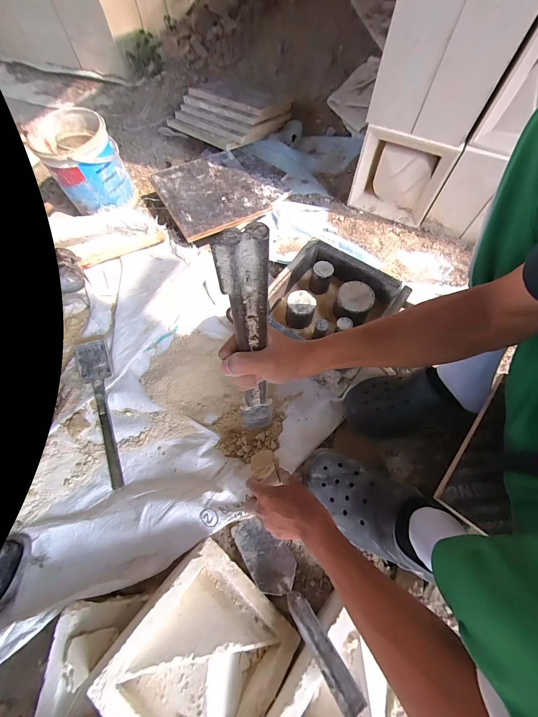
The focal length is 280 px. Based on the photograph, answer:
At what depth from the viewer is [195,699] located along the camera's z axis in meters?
0.353

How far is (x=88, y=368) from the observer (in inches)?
23.79

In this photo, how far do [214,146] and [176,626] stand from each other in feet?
3.446

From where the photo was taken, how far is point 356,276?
0.606 meters

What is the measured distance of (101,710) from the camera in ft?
1.027

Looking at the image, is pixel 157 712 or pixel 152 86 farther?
pixel 152 86

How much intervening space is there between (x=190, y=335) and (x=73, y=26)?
3.493 feet

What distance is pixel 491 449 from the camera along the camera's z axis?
1.424 ft

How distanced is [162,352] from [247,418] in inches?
11.23

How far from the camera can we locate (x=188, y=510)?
481 millimetres

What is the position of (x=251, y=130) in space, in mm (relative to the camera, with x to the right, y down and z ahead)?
(-49, -629, 786)

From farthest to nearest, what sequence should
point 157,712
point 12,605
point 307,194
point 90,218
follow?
point 307,194 > point 90,218 > point 12,605 > point 157,712

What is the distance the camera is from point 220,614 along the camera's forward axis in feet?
1.380

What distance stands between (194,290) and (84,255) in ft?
1.063

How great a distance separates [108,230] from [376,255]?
0.690m

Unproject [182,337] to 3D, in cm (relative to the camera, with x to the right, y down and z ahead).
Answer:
(-20.0, -4.9, 65.9)

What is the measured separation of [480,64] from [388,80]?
0.147 metres

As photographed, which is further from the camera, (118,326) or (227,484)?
(118,326)

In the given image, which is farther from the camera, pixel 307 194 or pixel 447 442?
pixel 307 194

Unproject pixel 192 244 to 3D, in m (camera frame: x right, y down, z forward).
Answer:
(-0.191, -0.285, 0.714)

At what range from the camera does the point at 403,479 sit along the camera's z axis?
20.99 inches

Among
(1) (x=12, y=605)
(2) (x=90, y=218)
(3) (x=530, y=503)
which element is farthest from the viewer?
(2) (x=90, y=218)

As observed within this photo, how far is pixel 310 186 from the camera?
808 millimetres
